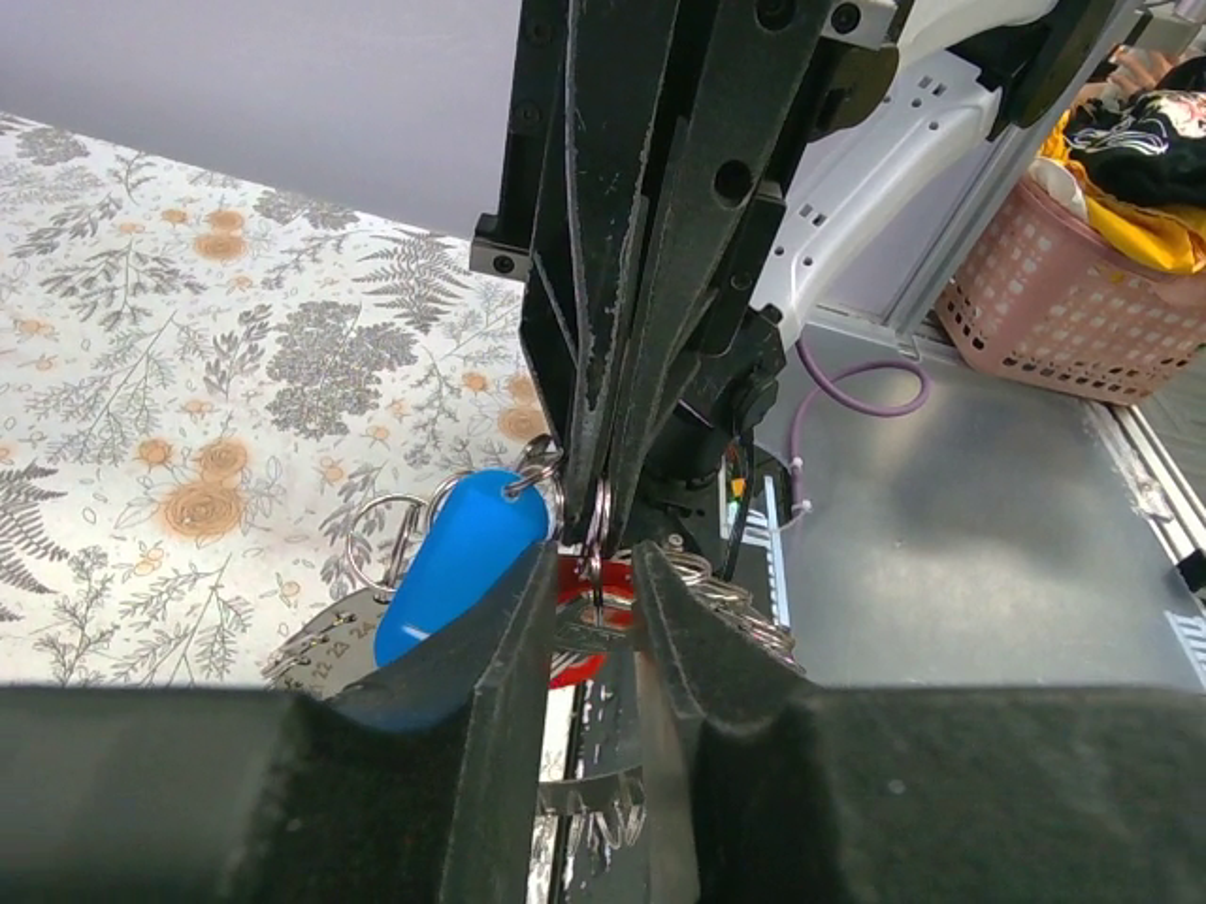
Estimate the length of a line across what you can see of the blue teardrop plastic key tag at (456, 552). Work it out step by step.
True size ~ 3.9 cm
Edges: (379, 626), (525, 487)
Size in the image = sqrt((525 - 379)**2 + (626 - 487)**2) = 202 px
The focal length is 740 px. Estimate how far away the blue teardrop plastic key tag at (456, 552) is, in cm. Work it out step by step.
Distance from the camera = focal length * true size / size in the image = 740 * 3.9 / 202 = 14.3 cm
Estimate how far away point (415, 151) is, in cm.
70.8
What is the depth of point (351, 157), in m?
0.714
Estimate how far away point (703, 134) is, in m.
0.147
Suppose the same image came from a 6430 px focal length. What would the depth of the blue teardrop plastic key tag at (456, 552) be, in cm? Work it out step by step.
Distance from the camera = focal length * true size / size in the image = 6430 * 3.9 / 202 = 124.1 cm
